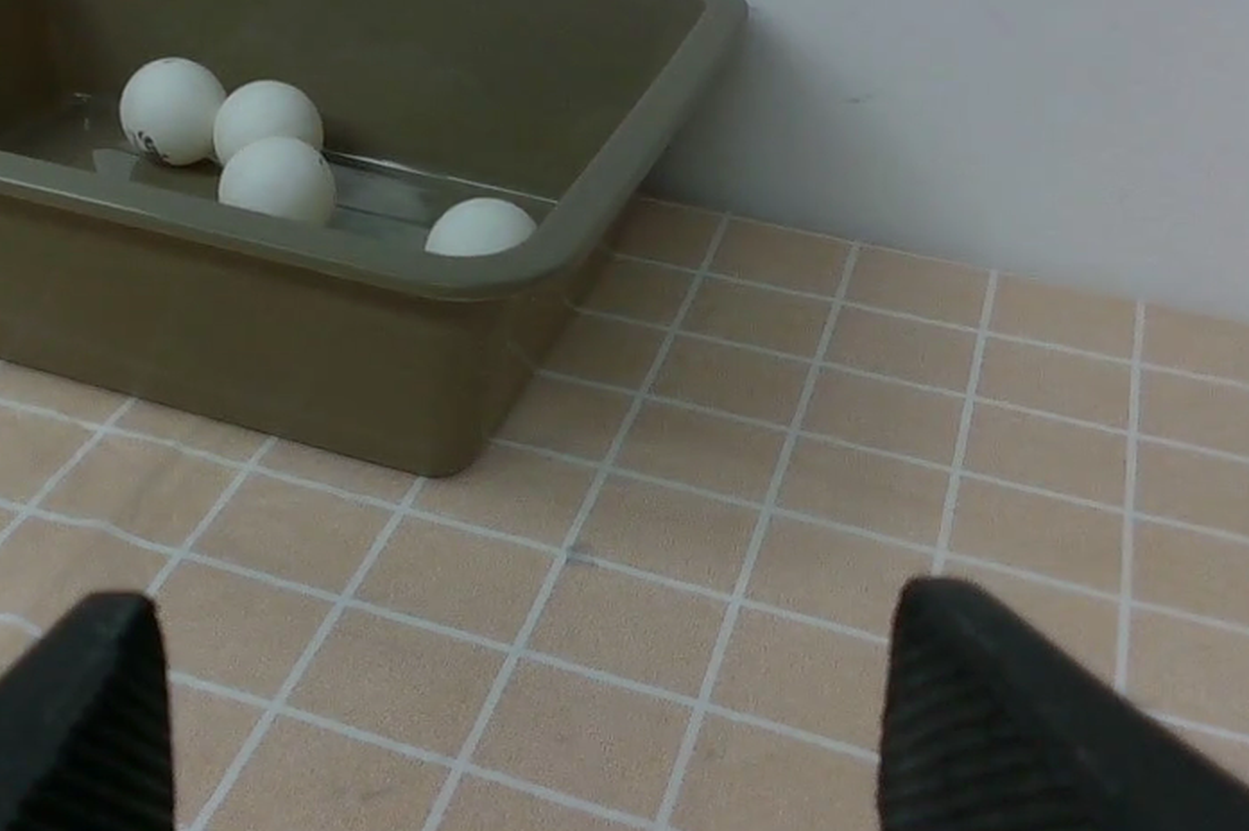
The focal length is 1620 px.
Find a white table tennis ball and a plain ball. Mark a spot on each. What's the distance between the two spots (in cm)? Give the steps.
White table tennis ball: at (167, 111), depth ≈ 60.0 cm
Plain ball: at (264, 111), depth ≈ 58.7 cm
Offset in the image plane ≈ 3.7 cm
Depth offset = 60.0 - 58.7 = 1.3 cm
Total distance = √(offset in the image plane² + depth offset²) = √(3.7² + 1.3²) = 3.9 cm
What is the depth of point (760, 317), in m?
0.549
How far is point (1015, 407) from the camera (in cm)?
51.2
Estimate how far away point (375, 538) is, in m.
0.447
